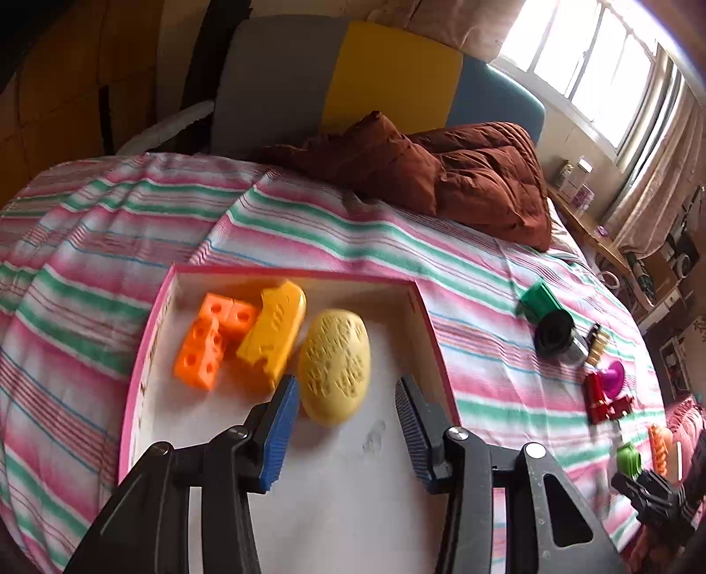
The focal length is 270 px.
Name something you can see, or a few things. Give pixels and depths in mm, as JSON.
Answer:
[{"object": "shallow pink-rimmed box", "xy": [287, 272], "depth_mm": 187}, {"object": "pale yellow oval toy", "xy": [336, 367], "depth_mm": 148}, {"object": "yellow wedge", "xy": [274, 336], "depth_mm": 157}]

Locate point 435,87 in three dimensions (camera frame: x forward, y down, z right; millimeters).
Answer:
(595, -681, 272)

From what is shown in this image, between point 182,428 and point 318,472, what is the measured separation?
86mm

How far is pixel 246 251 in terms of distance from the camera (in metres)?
0.229

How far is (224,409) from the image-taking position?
0.145m

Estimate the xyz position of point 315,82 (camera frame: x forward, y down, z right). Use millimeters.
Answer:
(609, -685, -95)

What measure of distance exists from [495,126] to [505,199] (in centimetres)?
31.7

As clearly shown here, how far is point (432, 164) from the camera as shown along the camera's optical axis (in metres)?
0.324

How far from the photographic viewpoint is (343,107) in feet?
2.186

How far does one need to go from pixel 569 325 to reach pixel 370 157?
11.82 inches

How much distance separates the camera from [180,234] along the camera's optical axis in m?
0.226

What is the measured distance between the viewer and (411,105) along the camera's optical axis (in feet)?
2.113

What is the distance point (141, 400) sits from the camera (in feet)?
0.384

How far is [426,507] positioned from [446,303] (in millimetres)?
181

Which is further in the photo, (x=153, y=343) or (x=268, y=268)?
(x=268, y=268)

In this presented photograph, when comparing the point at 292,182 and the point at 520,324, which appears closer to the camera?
the point at 520,324

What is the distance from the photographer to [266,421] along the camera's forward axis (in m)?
0.085

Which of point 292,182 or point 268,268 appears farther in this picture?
point 292,182
